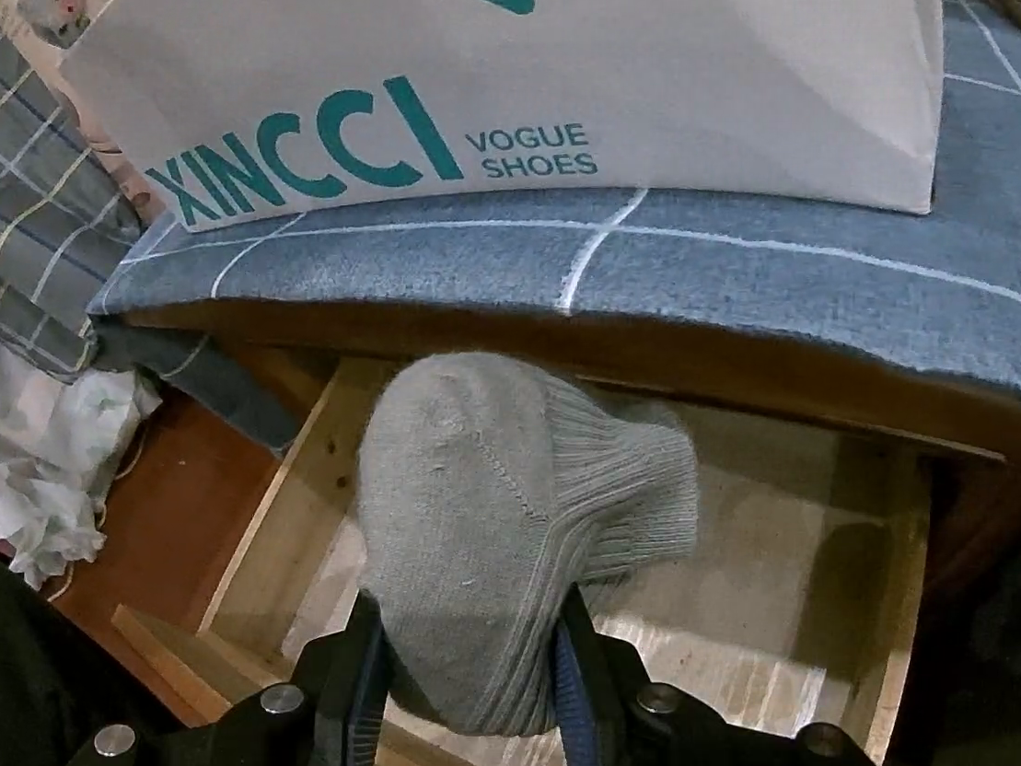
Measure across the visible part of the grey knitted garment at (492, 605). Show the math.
Physical size ≈ 7.6 cm
Endpoints: (453, 731), (565, 378)
Size in the image = sqrt((565 - 453)^2 + (731 - 378)^2) = 370 px
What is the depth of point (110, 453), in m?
0.982
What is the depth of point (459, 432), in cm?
10.5
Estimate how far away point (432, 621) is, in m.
0.101
